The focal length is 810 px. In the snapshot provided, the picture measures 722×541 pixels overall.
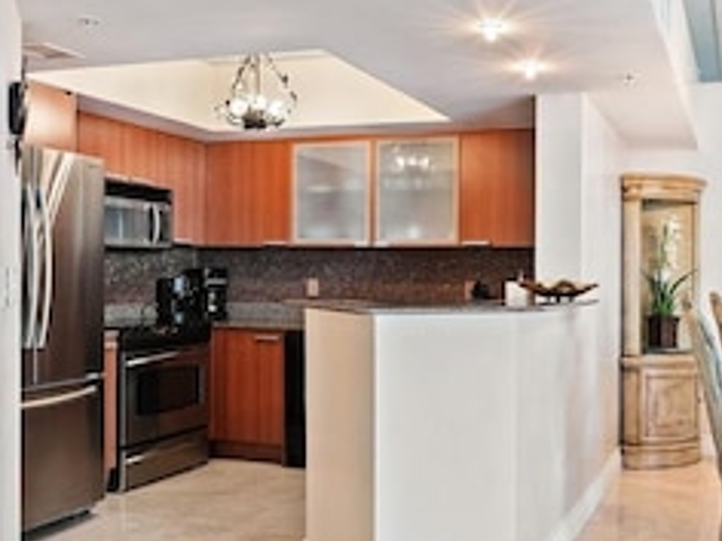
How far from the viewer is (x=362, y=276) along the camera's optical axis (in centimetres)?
597

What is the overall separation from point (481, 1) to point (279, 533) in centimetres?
259

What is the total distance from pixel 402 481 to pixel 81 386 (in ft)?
7.18

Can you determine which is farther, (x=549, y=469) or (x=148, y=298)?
(x=148, y=298)

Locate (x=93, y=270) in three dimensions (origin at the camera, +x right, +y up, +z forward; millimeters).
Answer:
(-1292, -30, 4317)

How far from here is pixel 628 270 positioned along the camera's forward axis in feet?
16.1

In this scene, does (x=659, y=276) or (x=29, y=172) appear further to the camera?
(x=659, y=276)

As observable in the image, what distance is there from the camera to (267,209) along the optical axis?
19.3ft

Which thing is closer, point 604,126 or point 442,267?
point 604,126

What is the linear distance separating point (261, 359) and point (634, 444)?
255 cm

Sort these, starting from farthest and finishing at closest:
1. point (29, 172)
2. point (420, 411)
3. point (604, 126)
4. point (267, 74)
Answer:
1. point (267, 74)
2. point (604, 126)
3. point (29, 172)
4. point (420, 411)

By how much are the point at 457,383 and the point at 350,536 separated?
0.69 m

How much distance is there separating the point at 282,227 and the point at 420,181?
106 cm

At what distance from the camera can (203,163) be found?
19.9ft

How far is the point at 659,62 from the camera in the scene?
3427mm

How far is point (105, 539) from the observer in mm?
3909

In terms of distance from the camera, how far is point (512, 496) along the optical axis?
8.98 feet

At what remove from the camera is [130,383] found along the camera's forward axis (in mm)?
4857

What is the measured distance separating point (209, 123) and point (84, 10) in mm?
2644

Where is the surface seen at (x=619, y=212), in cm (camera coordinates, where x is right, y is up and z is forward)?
(166, 35, 499)

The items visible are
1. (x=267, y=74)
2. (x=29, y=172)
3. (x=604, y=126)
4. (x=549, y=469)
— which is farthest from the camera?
(x=267, y=74)

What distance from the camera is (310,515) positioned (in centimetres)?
332

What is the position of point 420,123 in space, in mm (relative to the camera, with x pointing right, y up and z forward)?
(434, 927, 5389)
